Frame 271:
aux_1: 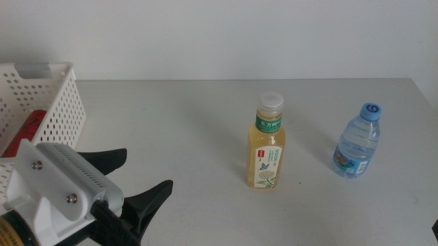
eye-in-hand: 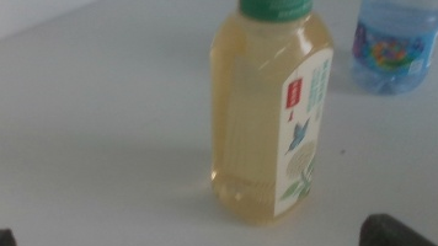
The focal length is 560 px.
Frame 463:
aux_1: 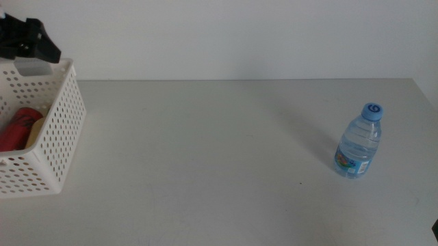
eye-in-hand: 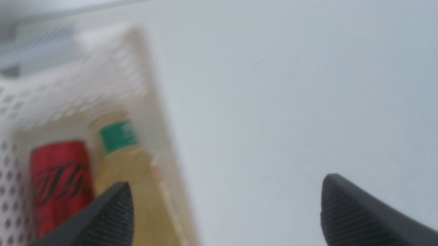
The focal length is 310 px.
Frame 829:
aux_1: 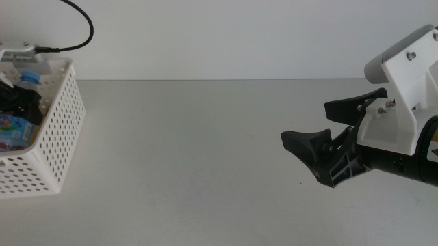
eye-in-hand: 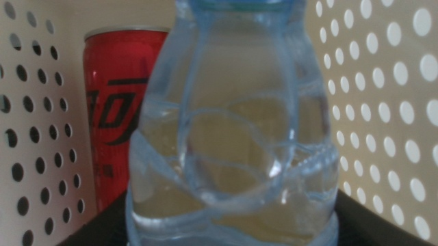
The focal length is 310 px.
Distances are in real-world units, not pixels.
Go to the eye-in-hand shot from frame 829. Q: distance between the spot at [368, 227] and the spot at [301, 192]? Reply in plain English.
Going straight from the spot at [368, 227] to the spot at [301, 192] covers 146 mm.
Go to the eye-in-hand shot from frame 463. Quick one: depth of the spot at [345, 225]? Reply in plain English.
The camera is separated from the spot at [345, 225] by 100 mm.
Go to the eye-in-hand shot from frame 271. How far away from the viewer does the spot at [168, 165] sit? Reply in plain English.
The range from the camera to the spot at [168, 165] is 431 mm.
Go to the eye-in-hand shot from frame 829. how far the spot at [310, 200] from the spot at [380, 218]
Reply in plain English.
The straight-line distance between the spot at [310, 200] and the spot at [380, 218] is 29 mm.
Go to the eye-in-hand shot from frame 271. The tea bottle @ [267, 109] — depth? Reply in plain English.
The tea bottle @ [267, 109] is at a depth of 322 mm.
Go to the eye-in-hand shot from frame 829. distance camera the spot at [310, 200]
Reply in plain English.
In camera coordinates, the spot at [310, 200] has a depth of 110 mm.
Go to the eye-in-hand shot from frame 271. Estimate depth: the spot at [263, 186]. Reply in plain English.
From the lens, the spot at [263, 186] is about 366 mm away.
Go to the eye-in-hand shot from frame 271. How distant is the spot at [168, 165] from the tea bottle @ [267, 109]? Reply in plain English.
Measured point to point, the tea bottle @ [267, 109] and the spot at [168, 165] are 134 mm apart.
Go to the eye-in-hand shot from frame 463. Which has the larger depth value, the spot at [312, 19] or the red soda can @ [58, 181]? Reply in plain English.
Looking at the spot at [312, 19] and the red soda can @ [58, 181], the one further back is the spot at [312, 19].
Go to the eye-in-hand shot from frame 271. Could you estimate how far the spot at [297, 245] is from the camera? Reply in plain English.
Along the camera's viewing axis, the spot at [297, 245] is 374 mm out.
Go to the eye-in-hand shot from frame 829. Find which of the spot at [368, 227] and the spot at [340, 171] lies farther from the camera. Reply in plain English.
Looking at the spot at [368, 227] and the spot at [340, 171], the one further back is the spot at [340, 171].
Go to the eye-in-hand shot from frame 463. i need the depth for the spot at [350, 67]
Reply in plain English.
Seen from the camera, the spot at [350, 67] lies at a depth of 409 mm.
